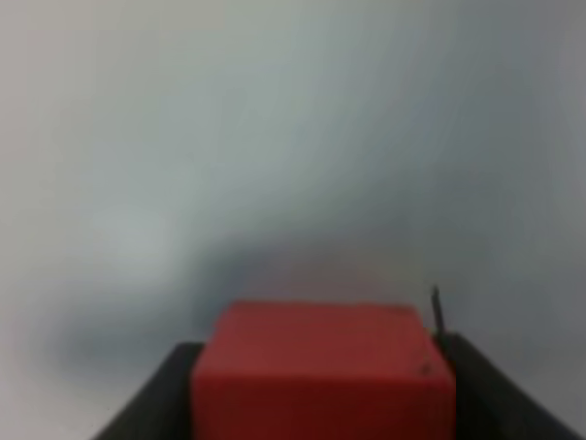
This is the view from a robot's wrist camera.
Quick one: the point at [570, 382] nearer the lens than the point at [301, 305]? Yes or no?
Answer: yes
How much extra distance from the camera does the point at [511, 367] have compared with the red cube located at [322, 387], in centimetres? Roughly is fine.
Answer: 4cm
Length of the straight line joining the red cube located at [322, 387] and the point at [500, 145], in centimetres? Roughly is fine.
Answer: 7cm
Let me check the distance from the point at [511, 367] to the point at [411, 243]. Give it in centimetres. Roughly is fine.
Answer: 3cm
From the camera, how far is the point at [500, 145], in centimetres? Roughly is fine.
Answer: 13cm
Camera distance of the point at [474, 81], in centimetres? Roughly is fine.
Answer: 13cm
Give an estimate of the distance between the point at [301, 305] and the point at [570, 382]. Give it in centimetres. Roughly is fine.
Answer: 5cm
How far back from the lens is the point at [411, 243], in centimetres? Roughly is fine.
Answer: 13cm
